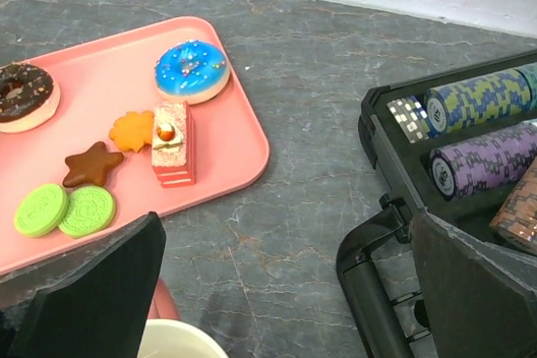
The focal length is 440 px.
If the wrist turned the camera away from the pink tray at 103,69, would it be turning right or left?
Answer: right
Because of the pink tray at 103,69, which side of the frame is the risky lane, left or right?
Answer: left
